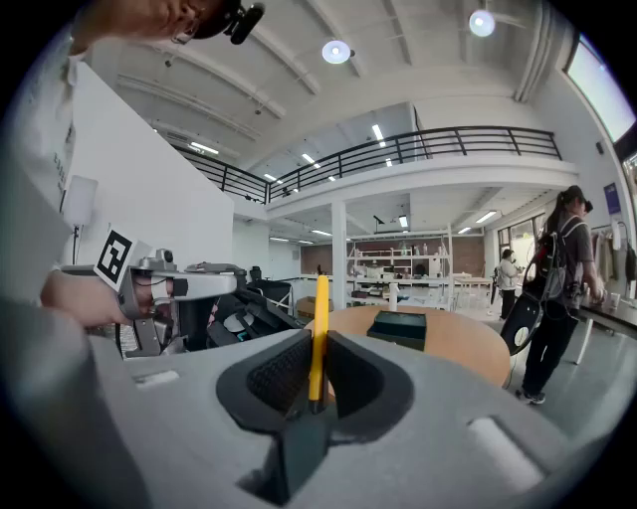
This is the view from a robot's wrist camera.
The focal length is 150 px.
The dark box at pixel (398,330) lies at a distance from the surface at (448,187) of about 276.0 centimetres.
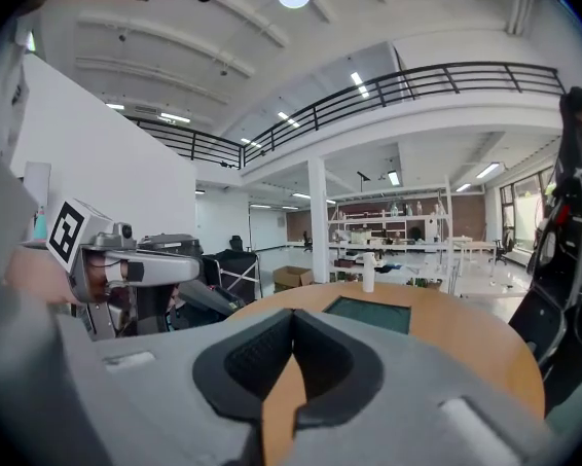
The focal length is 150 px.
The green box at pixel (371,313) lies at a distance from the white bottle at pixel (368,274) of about 30.0 centimetres.
